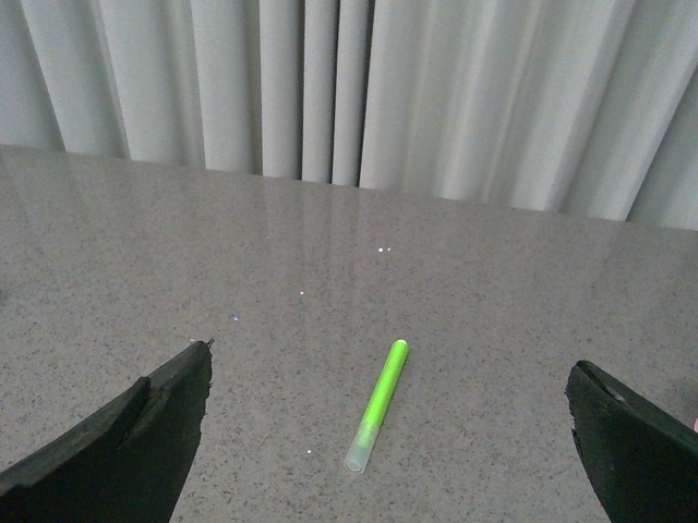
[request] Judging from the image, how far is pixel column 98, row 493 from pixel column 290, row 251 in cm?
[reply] 48.9 cm
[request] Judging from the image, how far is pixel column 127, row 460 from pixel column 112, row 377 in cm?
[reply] 33.7 cm
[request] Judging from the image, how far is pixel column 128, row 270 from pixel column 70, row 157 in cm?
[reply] 44.1 cm
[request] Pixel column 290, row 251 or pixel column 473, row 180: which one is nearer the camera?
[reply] pixel column 290, row 251
